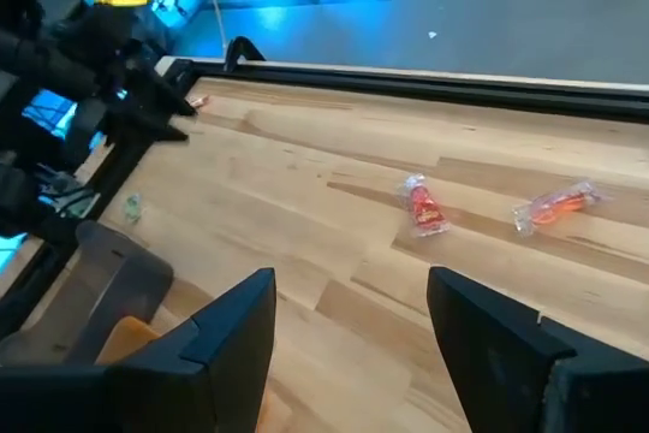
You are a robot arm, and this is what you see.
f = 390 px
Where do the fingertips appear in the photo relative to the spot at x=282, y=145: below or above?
Below.

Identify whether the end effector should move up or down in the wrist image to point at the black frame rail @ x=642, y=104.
Up.

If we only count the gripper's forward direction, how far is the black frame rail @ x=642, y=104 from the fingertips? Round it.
26cm.

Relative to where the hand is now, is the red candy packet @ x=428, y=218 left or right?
Right.

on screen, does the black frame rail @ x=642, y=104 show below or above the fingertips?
Above.

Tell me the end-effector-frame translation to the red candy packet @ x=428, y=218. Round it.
9cm to the right, 8cm down, 26cm forward.

